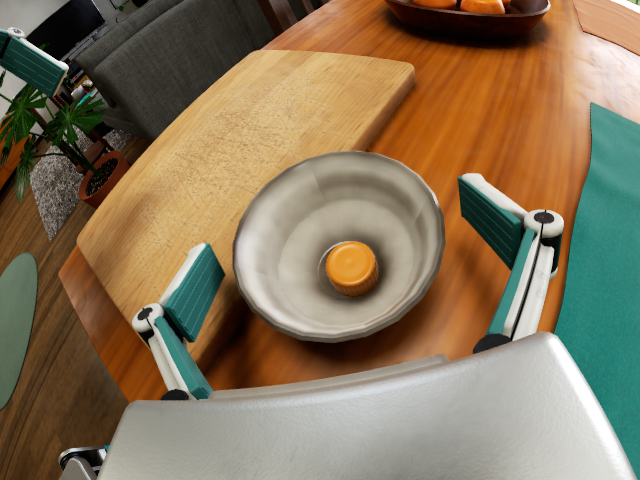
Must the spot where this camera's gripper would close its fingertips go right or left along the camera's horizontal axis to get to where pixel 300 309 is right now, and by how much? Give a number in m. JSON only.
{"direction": "left", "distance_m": 0.019}

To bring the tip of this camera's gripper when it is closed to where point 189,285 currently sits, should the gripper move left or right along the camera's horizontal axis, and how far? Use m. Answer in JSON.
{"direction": "left", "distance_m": 0.073}

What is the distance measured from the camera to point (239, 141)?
0.284 meters

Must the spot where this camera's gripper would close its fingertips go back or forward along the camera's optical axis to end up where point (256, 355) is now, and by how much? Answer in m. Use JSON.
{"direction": "forward", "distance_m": 0.028}

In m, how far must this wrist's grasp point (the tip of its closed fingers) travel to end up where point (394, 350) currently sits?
0.084

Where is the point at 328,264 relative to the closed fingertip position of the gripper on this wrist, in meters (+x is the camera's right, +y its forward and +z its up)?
(-0.003, 0.017, -0.022)

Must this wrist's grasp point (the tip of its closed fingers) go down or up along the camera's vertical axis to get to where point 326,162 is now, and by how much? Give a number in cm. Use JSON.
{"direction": "up", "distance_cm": 4.2}

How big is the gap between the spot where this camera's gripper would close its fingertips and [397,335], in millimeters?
78

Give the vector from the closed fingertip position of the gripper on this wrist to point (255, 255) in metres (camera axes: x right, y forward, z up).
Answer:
(-0.046, 0.011, -0.016)

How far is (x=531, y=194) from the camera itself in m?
0.204

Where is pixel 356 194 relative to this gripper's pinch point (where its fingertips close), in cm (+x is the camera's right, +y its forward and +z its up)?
(1.6, 3.2, 2.3)

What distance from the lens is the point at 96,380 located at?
1017 mm

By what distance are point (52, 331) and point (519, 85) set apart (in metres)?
2.054

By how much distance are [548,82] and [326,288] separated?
1.105 feet

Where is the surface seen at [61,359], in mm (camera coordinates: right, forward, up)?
(-1303, 1120, -602)

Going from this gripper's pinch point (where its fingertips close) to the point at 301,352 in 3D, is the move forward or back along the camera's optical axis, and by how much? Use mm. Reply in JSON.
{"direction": "forward", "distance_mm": 22}

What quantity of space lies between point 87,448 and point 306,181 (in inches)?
29.16

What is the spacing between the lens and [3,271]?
1.756m

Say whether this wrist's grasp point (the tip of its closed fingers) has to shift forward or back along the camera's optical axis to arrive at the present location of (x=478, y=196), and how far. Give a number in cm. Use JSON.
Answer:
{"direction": "back", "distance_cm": 3.8}

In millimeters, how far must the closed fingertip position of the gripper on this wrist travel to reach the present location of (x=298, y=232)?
44
